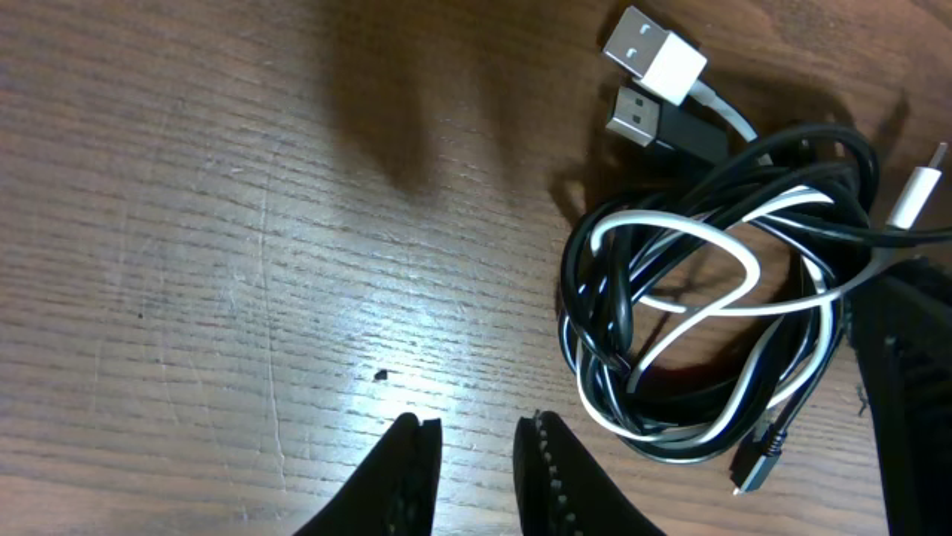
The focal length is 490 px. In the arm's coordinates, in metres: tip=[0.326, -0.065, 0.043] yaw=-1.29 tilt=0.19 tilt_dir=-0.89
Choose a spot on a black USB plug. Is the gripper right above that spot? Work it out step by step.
Black USB plug: at (646, 119)
Going straight down, the gripper lands at: (445, 314)
Gap right in the image ≈ 0.051 m
Gap up in the image ≈ 0.057 m
Image right, in the arm's axes = (cos(yaw), sin(yaw)) = (cos(-1.29), sin(-1.29)) = (0.277, -0.961)
Image up, in the arm's axes = (-sin(yaw), cos(yaw)) = (0.961, 0.277)
Move = gap right × image right + gap up × image up = 0.051 × (0.277, -0.961) + 0.057 × (0.961, 0.277) = (0.069, -0.033) m
Goal = tip + move = (0.326, -0.065) + (0.069, -0.033) = (0.395, -0.098) m
Length of the move = √(0.069² + (-0.033)²) = 0.076 m
Lined up (within 0.02 m)? 0.076 ≥ 0.02, so no
